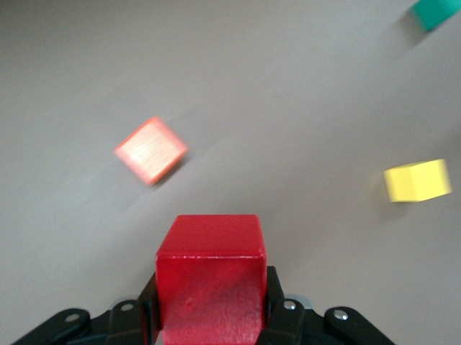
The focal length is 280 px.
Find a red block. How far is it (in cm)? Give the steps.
Position in the image: (212, 279)
Edge pixels: (157, 279), (266, 279)
Apparent span = 266 − 157 = 109 px
Physical span ≈ 4.9 cm
Distance = focal length × physical span / apparent span = 280 × 4.9 / 109 = 12.6 cm
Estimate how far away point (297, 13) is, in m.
0.396
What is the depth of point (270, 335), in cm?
8.9
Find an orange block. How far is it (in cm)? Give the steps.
Position in the image: (151, 151)
Edge pixels: (134, 132), (169, 169)
Apparent span = √((169 − 134)² + (169 − 132)²) = 51 px
Physical span ≈ 5.1 cm
Distance = focal length × physical span / apparent span = 280 × 5.1 / 51 = 28.0 cm
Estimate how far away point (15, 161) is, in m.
0.290
